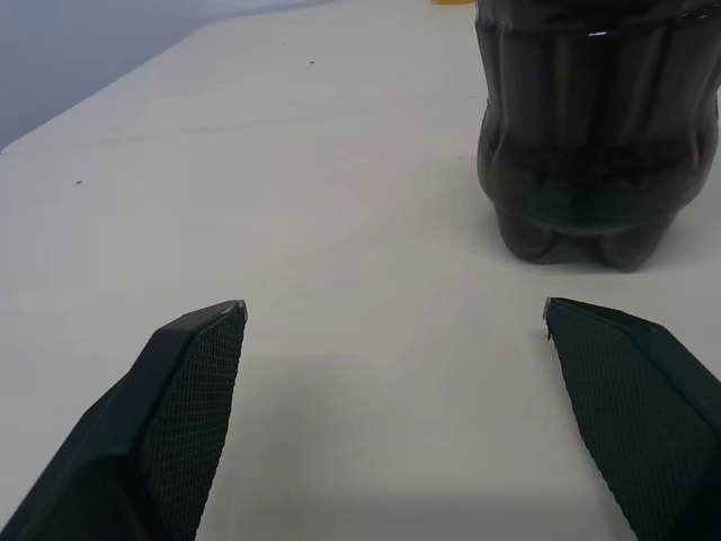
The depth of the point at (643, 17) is 8.4 cm.
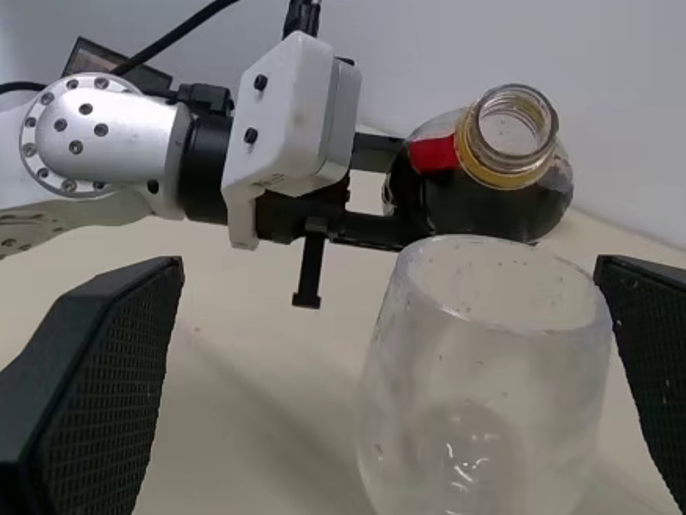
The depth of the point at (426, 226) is 24.5 cm.
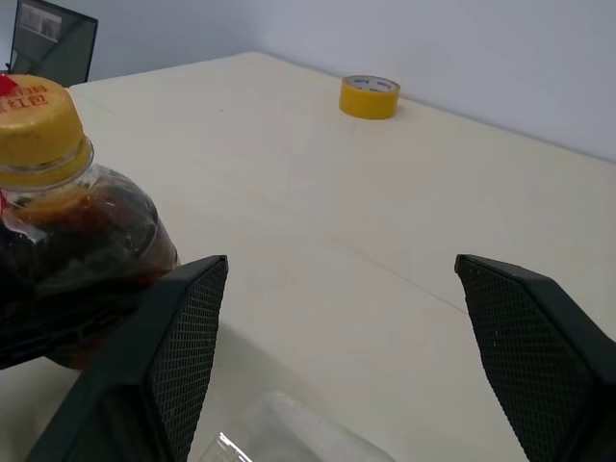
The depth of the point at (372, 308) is 26.4 cm.
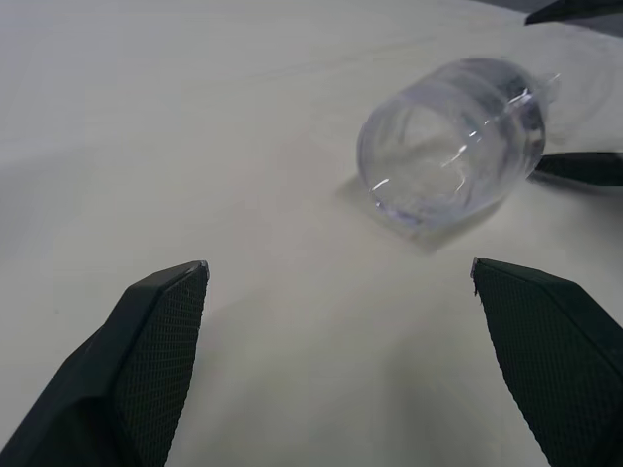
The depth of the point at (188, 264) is 9.7 cm.
